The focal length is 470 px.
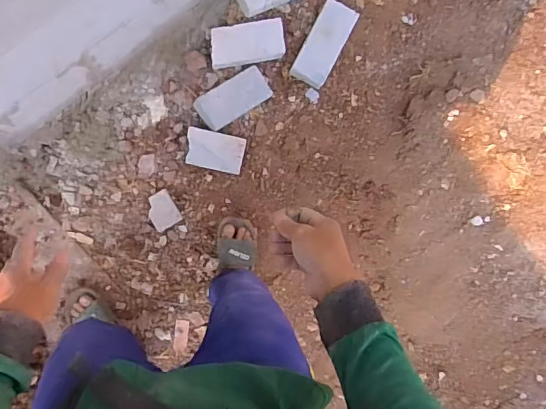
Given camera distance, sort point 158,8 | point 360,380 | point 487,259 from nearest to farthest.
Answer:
point 360,380, point 158,8, point 487,259

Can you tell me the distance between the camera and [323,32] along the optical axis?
1308 millimetres

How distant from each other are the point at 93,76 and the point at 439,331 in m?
1.136

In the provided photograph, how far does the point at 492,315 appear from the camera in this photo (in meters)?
1.284

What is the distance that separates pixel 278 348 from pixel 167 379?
8.36 inches

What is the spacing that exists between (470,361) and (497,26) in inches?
36.39

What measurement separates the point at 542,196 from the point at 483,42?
44.9cm

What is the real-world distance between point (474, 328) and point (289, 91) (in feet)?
2.755

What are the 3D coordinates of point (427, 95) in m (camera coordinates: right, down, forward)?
(0.423, -0.301, 1.295)

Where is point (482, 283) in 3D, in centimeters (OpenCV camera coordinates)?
(55.9, 20.9, 127.2)

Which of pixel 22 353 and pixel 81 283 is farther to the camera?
pixel 81 283

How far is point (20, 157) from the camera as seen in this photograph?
1.263 meters

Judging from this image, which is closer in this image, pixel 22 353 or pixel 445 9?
pixel 22 353

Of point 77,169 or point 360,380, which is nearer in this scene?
point 360,380

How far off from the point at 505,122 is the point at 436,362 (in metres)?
0.676

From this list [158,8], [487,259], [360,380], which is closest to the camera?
[360,380]

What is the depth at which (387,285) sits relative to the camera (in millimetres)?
1313

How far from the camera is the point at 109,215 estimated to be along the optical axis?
1.355 metres

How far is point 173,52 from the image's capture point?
4.303 feet

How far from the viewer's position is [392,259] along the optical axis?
1294 millimetres

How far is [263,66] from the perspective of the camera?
136.2cm

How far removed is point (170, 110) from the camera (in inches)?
52.96

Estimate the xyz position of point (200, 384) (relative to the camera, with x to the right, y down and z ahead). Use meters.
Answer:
(-0.073, 0.182, 0.481)
